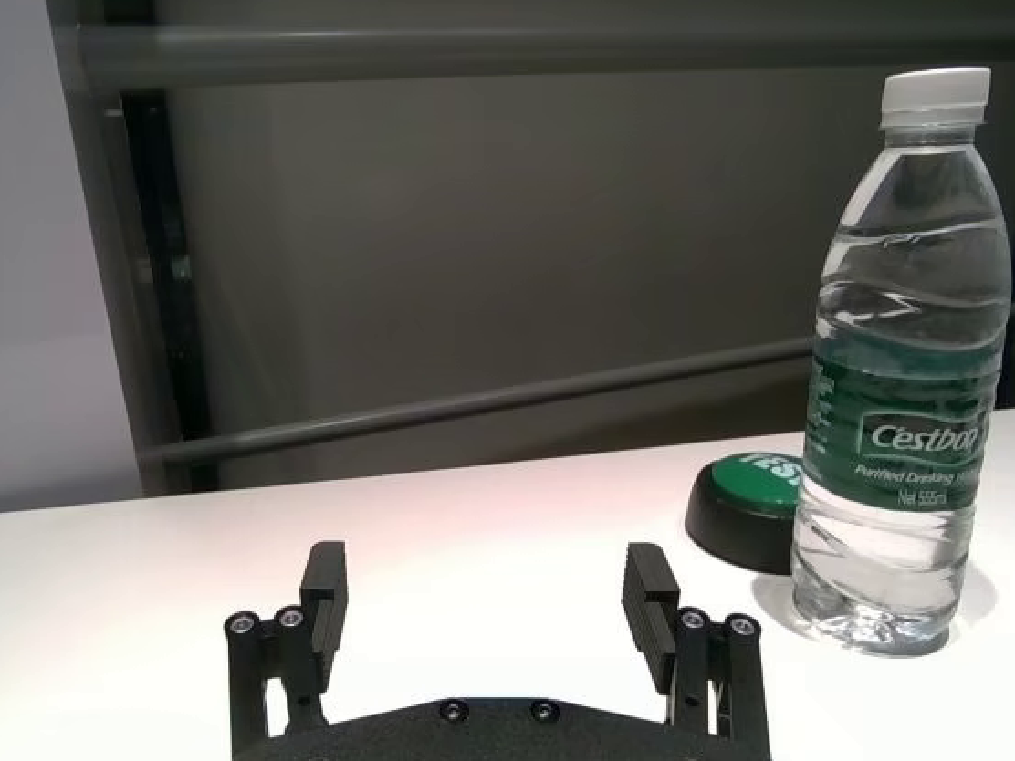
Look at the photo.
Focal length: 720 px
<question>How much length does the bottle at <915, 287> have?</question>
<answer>around 21.7 cm</answer>
